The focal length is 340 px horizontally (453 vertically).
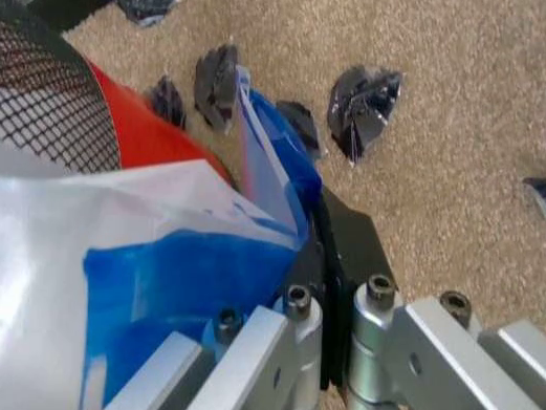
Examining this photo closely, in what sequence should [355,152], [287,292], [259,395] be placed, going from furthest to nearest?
[355,152]
[287,292]
[259,395]

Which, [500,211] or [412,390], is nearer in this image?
[412,390]

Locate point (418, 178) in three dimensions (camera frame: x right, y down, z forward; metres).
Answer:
(0.109, -0.015, 0.252)

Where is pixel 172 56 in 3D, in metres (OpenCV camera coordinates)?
(-0.102, -0.113, 0.345)

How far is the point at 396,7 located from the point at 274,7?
0.107 m

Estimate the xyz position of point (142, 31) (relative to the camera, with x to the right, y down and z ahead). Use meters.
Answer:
(-0.139, -0.138, 0.362)

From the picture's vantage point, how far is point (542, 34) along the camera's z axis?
234 mm

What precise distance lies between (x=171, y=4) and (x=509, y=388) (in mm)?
372

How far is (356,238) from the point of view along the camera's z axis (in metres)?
0.108

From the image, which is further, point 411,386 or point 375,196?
point 375,196

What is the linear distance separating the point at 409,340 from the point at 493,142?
8.29 inches

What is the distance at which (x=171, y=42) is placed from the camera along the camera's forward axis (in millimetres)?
347

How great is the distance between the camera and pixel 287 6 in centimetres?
30.5

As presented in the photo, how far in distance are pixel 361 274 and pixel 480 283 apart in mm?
180

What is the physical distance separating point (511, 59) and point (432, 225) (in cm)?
10.6

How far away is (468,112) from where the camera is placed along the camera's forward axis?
245 mm

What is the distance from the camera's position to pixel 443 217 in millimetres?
243

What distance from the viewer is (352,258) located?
3.97 inches

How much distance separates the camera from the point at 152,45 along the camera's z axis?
0.355 meters

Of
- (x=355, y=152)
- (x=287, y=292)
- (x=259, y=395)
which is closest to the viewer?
(x=259, y=395)

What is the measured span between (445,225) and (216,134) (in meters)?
0.202

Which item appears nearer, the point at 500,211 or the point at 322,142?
the point at 500,211

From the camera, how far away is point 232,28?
0.323 m
